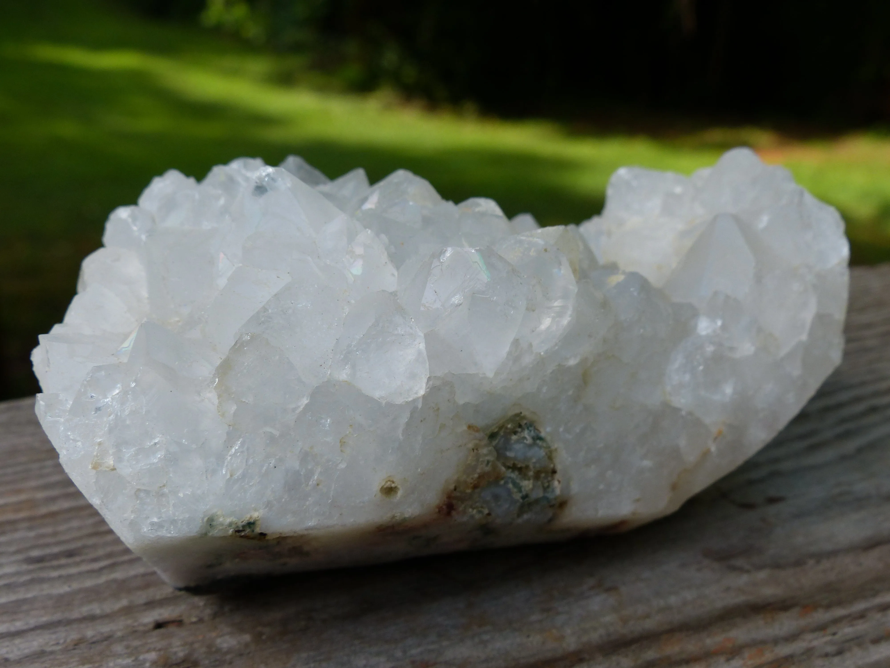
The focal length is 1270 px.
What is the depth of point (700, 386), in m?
0.174
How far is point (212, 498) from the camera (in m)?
0.151
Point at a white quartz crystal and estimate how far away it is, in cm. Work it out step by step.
Location: (432, 361)
Edges: (39, 404), (843, 311)
Apparent size = sqrt((843 - 39)^2 + (404 - 311)^2) = 809 px
Real size ≈ 10.5 cm
Distance from the camera = focal length * real size / apparent size = 1270 * 10.5 / 809 = 16.5 cm
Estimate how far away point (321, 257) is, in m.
0.165
